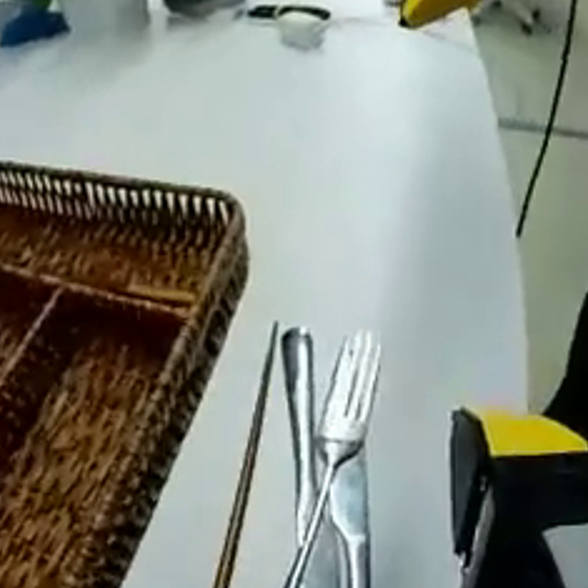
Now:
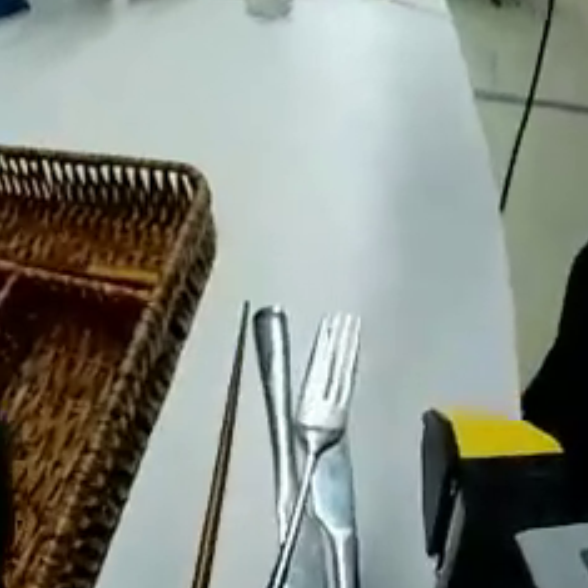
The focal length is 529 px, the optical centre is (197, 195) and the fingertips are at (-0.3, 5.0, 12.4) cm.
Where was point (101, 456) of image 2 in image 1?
[137, 459]
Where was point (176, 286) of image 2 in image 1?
[211, 305]
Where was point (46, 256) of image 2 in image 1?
[87, 273]
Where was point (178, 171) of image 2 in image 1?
[216, 197]
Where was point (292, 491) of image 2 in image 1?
[311, 499]
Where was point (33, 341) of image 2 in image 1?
[73, 353]
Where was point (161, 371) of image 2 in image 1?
[194, 384]
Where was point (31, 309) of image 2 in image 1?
[74, 322]
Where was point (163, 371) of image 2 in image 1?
[196, 384]
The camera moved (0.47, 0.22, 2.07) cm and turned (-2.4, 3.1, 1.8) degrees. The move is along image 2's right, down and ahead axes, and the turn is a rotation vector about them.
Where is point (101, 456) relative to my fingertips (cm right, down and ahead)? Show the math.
In image 1: (137, 459)
Lens distortion: noticeable, but triangulation still works here
With the camera's turn undone = (137, 459) rotated by (2.4, -3.1, -1.8) degrees = (117, 436)
Disparity in y = 436 - 456 = -20 px
Pixels from centre = 436 - 195 = 241 px
Depth = (focal length * move down - pixels from centre * move ahead) / disparity = (529 * 0.22 - 241 * 2.07) / (-20) = (116.38 - 498.87) / (-20) = -382.49 / (-20) = 19.1 cm
Right of the camera ~ -3.9 cm
Down from the camera ~ 10.5 cm
Offset = (right, down, depth) - fingertips = (-3.9, 10.5, 19.1) - (-0.3, 5.0, 12.4) = (-3.6, 5.5, 6.7) cm
Between the fingers? no
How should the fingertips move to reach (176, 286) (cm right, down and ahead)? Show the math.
In image 1: (211, 305)
Lens distortion: small
With the camera's turn undone = (211, 305) rotated by (2.4, -3.1, -1.8) degrees = (185, 282)
Disparity in x = 185 - 176 = 9 px, too small to triangulate
Depth by eye ~ 26.8 cm
Right of the camera = (x - centre x) * depth / focal length = (176 - 197) * 26.8 / 529 = -1.1 cm
Down from the camera = (y - centre y) * depth / focal length = (286 - 195) * 26.8 / 529 = 4.6 cm
Offset = (right, down, depth) - fingertips = (-1.1, 4.6, 26.8) - (-0.3, 5.0, 12.4) = (-0.8, -0.4, 14.4) cm
Between the fingers? no
